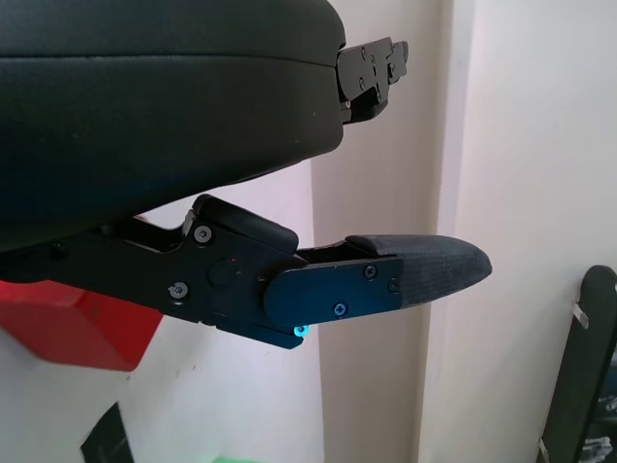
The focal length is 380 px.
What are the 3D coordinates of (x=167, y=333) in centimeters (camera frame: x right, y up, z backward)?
(-9.2, -6.6, -24.9)

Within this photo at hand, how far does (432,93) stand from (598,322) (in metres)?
0.358

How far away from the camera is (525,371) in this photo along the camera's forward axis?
1.928 feet

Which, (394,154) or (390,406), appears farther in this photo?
(390,406)

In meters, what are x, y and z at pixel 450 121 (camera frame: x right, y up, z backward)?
(0.149, 0.117, -0.400)

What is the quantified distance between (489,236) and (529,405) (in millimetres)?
309

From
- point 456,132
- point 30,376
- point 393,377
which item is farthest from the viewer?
point 393,377

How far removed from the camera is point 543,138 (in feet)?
1.531

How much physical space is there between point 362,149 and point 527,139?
20.5cm

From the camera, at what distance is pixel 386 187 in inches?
18.92

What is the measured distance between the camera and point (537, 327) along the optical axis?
55.3 centimetres

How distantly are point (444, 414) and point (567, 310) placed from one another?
0.268 m

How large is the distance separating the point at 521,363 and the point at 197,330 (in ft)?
1.721

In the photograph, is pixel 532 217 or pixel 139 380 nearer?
pixel 139 380

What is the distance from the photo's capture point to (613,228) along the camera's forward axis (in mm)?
479

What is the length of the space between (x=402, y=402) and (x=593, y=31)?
58.2 cm

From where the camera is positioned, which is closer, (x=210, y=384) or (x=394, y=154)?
(x=210, y=384)

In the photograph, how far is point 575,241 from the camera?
1.623 ft

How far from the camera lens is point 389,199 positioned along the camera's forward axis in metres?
0.487

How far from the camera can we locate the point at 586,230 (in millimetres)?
486

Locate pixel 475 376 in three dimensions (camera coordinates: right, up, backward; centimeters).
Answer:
(26.8, -23.3, -61.0)

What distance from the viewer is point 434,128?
1.409 feet

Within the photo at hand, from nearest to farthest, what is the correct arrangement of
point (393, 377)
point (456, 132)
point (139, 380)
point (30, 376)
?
point (30, 376), point (139, 380), point (456, 132), point (393, 377)
